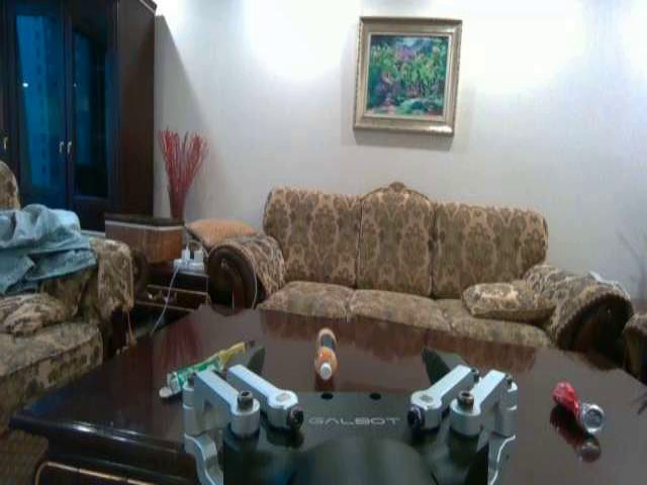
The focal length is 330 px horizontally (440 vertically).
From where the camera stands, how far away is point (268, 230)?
8.114 ft

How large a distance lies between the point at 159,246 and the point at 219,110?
1.11m

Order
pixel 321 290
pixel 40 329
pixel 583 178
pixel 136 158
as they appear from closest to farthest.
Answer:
pixel 40 329 → pixel 321 290 → pixel 583 178 → pixel 136 158

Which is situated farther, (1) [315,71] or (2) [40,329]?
(1) [315,71]

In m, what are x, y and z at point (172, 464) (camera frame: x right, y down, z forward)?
(-0.324, 0.340, 0.678)

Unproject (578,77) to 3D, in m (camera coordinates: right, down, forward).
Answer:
(1.844, -0.936, 2.386)

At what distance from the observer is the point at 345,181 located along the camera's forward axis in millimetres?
2705

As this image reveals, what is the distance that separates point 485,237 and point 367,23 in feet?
4.97

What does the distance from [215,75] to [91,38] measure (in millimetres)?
914

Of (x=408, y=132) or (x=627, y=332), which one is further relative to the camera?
(x=408, y=132)

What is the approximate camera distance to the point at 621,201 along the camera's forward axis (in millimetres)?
2403

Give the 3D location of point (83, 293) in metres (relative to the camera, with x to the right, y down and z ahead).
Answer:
(-1.046, 0.148, 1.391)

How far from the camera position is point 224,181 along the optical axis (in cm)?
283.2

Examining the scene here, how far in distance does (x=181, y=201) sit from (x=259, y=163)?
2.277ft

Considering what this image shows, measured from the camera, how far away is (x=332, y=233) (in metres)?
2.42

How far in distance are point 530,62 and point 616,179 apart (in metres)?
0.90

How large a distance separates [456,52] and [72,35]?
2.96 metres

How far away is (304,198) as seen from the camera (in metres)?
2.48

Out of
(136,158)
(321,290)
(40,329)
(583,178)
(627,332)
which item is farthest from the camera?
(136,158)

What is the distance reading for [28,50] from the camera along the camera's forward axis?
258.0 cm

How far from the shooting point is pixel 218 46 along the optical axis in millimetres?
2761

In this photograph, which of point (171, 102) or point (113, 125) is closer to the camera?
point (113, 125)

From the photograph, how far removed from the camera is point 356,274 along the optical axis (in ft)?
7.78
